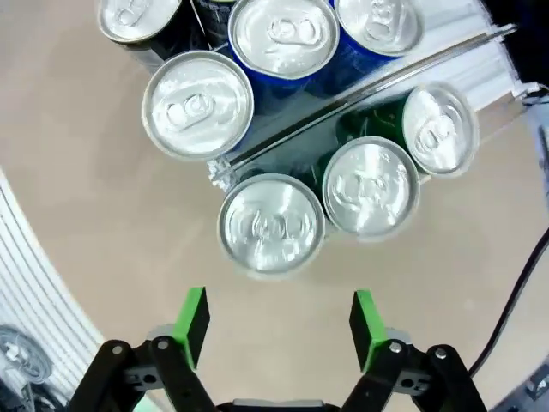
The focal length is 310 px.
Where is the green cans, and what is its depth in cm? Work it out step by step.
Position in the image: (272, 223)
Edges: (234, 187), (306, 259)
Size in the image = √((306 − 234)² + (259 − 187)²) = 102 px
Actual size ≈ 5.1 cm
Distance from the camera = focal length × actual size ÷ size in the image = 310 × 5.1 ÷ 102 = 15.5 cm
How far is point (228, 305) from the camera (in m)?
0.308
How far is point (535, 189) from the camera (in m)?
0.309
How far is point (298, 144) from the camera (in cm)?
27.4
